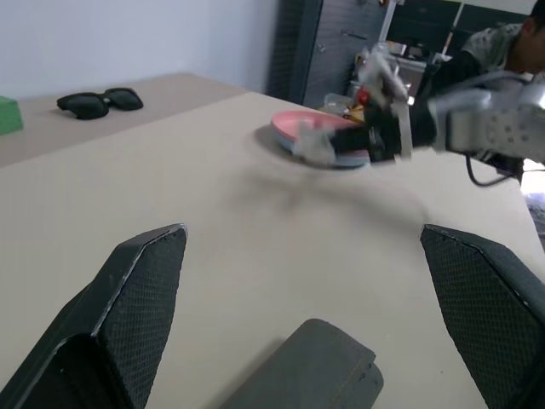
For point (x=531, y=251) versus point (x=60, y=123), the deeper object is point (x=60, y=123).
Seen from the camera, point (x=457, y=253) lies at a depth of 8.3 centimeters.
A straight line from point (x=153, y=271) to point (x=531, y=251) would be 46.7 centimeters long.
Of point (x=260, y=165) and point (x=517, y=281), the shallower in depth is point (x=517, y=281).
Measured from the camera, point (x=153, y=271) is 7.8 centimeters away.
From the lens, point (x=25, y=120) is about 49.5 centimeters away.
The vector from point (x=25, y=120) to point (x=517, y=281) has a length of 61.8 centimeters.
The distance separating point (x=260, y=165) and point (x=60, y=123) is roughly 31.7 centimeters.
